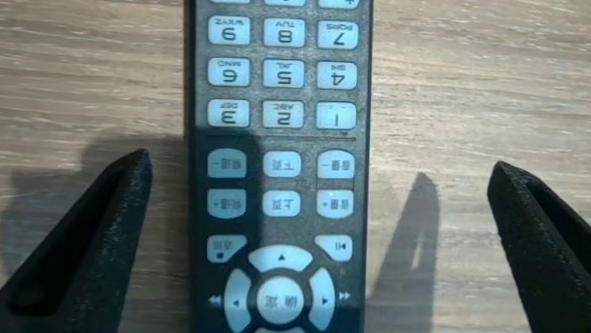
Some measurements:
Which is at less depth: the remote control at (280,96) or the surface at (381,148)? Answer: remote control at (280,96)
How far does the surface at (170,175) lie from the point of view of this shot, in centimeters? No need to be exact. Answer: 15
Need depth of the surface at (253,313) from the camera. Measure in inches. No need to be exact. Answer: 5
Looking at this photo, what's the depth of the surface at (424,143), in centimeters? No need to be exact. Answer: 18
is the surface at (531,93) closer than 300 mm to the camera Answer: yes
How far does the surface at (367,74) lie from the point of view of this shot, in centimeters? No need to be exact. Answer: 14
